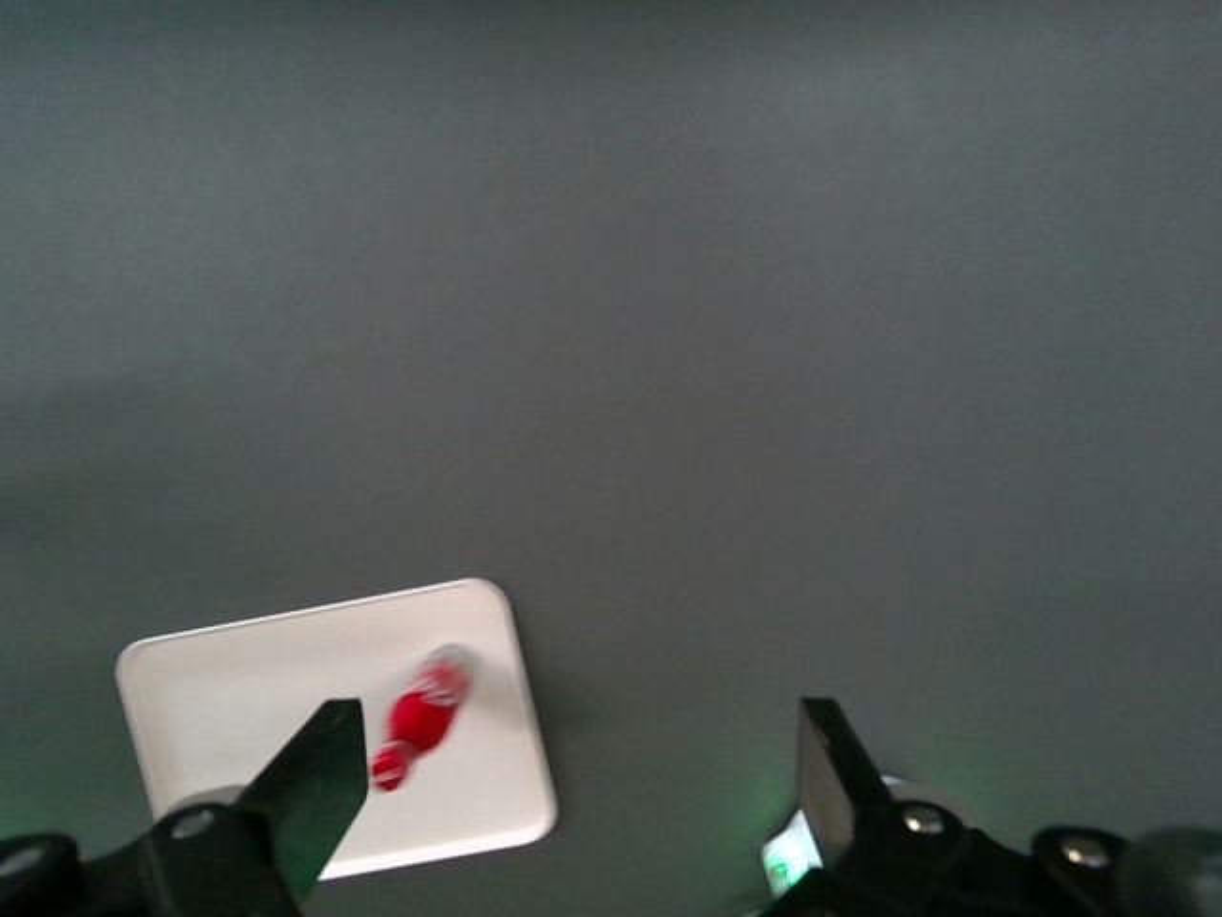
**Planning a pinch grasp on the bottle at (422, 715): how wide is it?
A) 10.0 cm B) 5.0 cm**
B

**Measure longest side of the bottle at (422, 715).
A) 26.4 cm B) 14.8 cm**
B

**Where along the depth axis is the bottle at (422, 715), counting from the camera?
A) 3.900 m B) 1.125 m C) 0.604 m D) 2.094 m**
C

